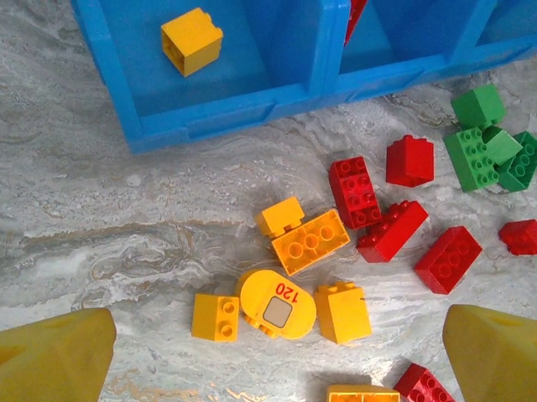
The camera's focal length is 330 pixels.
- Is a right pan the correct fix for the red lego at pixel (442, 267) being off-centre?
A) no
B) yes
- B
- A person facing the same way as the camera: which side of the orange-yellow lego at pixel (341, 309) is the red lego at pixel (442, 267) on for them, left or right?
A) left
B) right
- B
